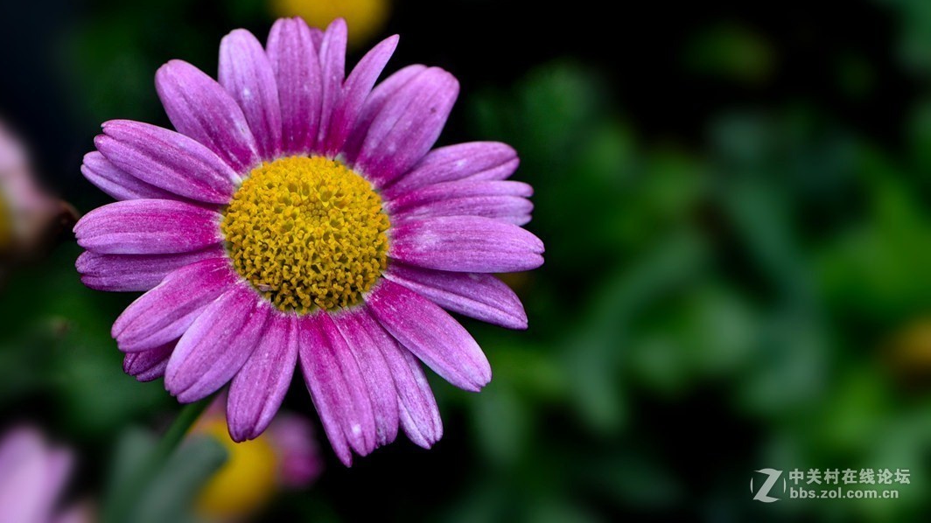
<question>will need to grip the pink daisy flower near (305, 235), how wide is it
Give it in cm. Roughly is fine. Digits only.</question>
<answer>4</answer>
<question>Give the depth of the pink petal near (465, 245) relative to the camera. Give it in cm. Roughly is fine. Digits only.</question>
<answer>14</answer>
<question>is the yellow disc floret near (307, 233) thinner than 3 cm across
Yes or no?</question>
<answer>yes</answer>
